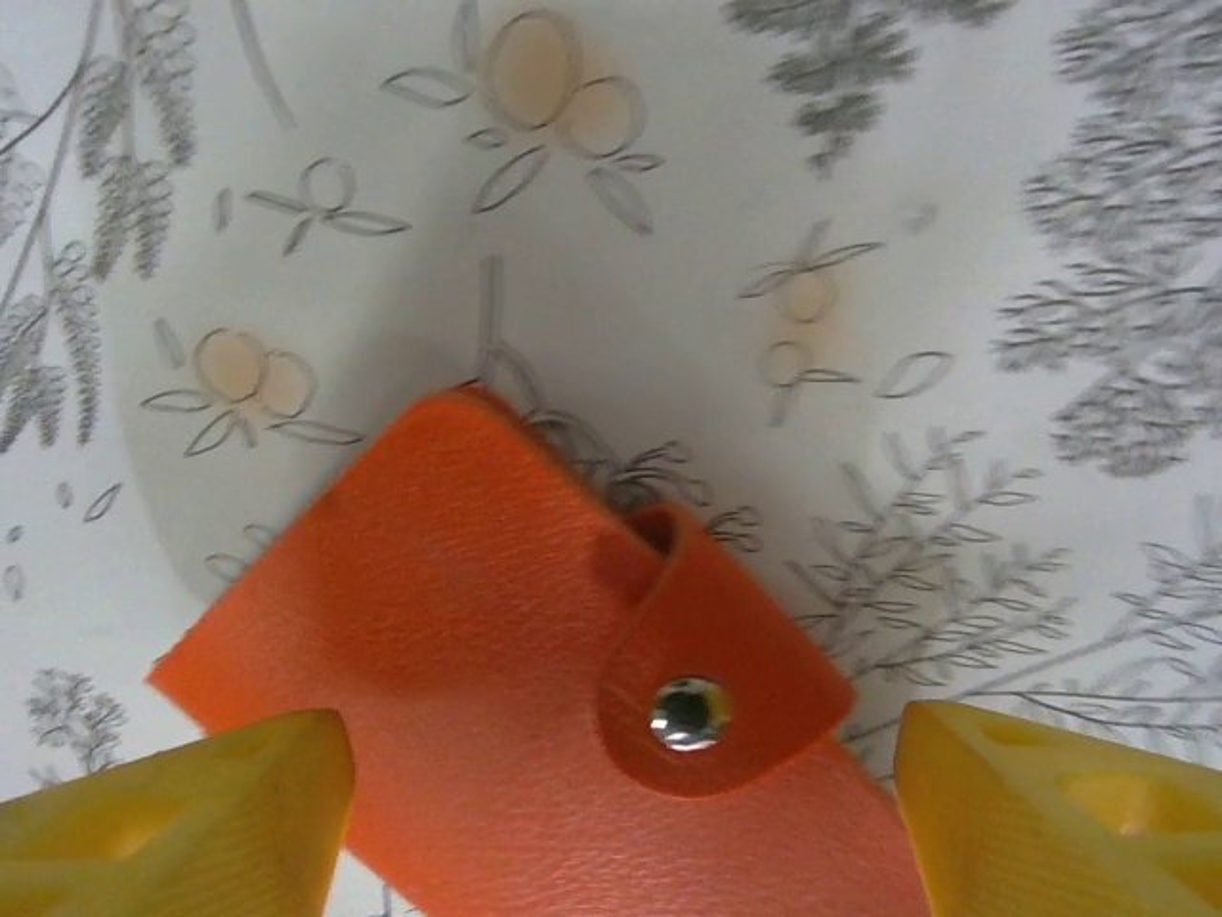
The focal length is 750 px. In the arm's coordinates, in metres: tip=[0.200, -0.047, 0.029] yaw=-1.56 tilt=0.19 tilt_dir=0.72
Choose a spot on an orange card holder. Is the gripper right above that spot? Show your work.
Orange card holder: at (592, 721)
Where the gripper would land: (629, 724)
Gap right in the image ≈ -0.005 m
Gap up in the image ≈ -0.004 m
Image right, in the arm's axes = (cos(yaw), sin(yaw)) = (cos(-1.56), sin(-1.56)) = (0.011, -1.000)
Image up, in the arm's axes = (-sin(yaw), cos(yaw)) = (1.000, 0.011)
Move = gap right × image right + gap up × image up = -0.005 × (0.011, -1.000) + (-0.004) × (1.000, 0.011) = (-0.004, 0.005) m
Target = tip + move = (0.200, -0.047) + (-0.004, 0.005) = (0.196, -0.042) m
Length of the move = √((-0.004)² + 0.005²) = 0.006 m
Lined up (within 0.02 m)? 0.006 < 0.02, so yes
